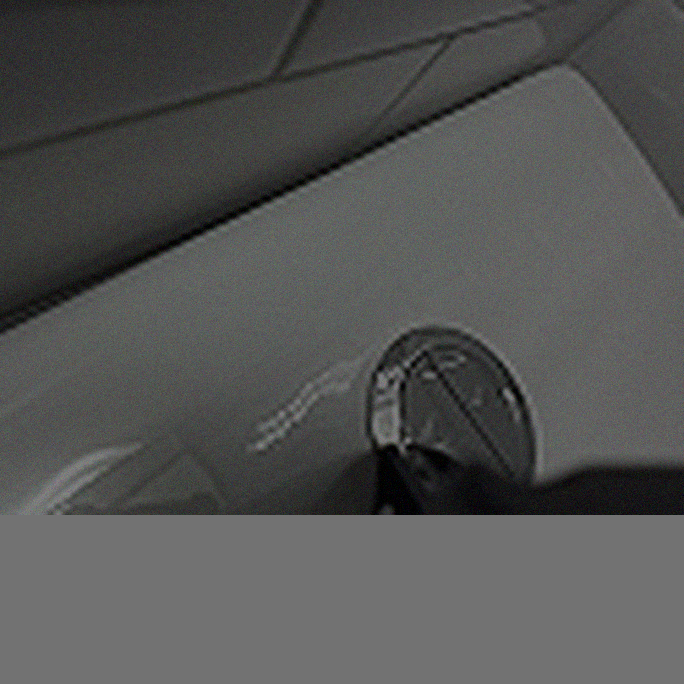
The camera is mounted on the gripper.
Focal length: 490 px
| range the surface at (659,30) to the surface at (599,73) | 3.6 centimeters |
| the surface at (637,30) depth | 31.3 centimeters |
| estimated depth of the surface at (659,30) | 30.8 centimeters |
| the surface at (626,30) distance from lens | 31.5 centimeters |
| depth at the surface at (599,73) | 32.6 centimeters |
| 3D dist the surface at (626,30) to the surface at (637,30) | 0.6 centimeters |
